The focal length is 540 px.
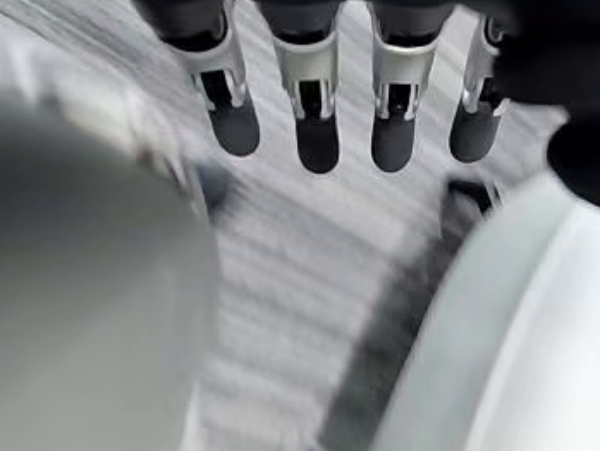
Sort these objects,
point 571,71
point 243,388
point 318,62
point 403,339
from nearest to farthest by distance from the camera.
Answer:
point 571,71 < point 318,62 < point 243,388 < point 403,339

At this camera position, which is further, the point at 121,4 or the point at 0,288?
the point at 121,4

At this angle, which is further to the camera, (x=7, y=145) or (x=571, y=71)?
(x=7, y=145)

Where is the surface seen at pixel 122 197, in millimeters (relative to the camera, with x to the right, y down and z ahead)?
(-50, -8, 157)

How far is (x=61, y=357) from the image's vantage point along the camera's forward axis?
12.4 centimetres

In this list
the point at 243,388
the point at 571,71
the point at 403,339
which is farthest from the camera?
the point at 403,339

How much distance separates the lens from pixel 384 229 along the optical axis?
663 millimetres

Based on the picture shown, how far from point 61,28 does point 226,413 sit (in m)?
0.416

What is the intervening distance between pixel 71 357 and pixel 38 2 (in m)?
0.482

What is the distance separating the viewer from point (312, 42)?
5.40 inches

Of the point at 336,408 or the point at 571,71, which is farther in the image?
the point at 336,408

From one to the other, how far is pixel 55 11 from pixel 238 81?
447mm

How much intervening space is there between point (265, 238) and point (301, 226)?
0.045 meters

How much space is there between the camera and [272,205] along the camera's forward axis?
0.603 m

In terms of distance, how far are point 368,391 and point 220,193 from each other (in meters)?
0.309

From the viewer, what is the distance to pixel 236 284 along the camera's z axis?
23.26 inches

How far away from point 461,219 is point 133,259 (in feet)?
2.032

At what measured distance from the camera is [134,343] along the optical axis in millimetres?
152

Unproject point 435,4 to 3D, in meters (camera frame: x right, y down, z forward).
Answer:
(0.021, -0.033, 0.081)

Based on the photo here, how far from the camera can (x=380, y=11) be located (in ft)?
0.415

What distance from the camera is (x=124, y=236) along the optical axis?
5.98 inches

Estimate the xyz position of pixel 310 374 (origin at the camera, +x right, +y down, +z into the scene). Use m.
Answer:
(0.013, 0.176, 0.632)

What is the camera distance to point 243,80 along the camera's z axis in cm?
15.1
